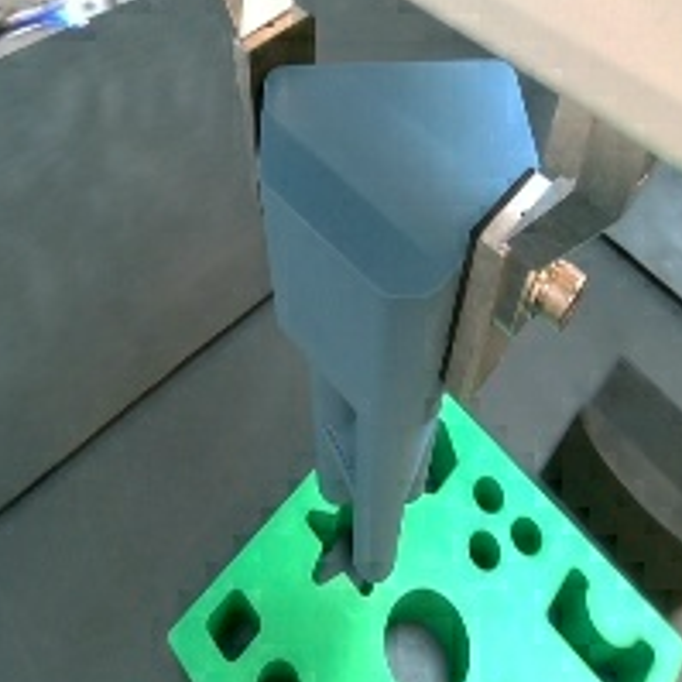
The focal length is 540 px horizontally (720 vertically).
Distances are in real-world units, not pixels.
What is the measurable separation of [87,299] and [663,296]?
553mm

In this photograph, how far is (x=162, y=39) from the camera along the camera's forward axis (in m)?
0.66

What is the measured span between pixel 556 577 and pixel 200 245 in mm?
366

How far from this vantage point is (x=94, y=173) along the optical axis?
55.3cm

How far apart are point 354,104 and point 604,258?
0.49 m

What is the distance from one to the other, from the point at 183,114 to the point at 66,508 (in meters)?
0.35

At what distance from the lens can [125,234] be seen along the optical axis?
51.2 cm

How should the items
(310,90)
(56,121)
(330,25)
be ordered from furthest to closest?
(330,25) > (56,121) > (310,90)

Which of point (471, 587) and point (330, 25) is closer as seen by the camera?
point (471, 587)

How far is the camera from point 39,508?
0.39 metres

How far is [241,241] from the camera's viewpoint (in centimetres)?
51.0

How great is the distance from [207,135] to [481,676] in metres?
0.47

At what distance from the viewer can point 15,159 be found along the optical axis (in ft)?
1.82

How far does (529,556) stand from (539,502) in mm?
33

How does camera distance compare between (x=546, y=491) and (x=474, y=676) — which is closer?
(x=474, y=676)

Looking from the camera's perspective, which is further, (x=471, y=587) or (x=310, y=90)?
(x=471, y=587)

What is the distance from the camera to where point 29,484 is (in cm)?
38.8

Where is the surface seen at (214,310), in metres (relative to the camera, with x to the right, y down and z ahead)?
(-0.111, -0.020, 0.472)

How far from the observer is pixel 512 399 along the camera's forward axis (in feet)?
1.53

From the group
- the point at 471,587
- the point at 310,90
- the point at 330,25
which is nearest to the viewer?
the point at 310,90

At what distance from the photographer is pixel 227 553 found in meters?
0.38

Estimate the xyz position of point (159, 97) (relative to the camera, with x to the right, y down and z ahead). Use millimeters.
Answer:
(-206, -207, 613)

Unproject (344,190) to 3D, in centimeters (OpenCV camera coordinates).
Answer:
(0.1, -2.8, 13.7)
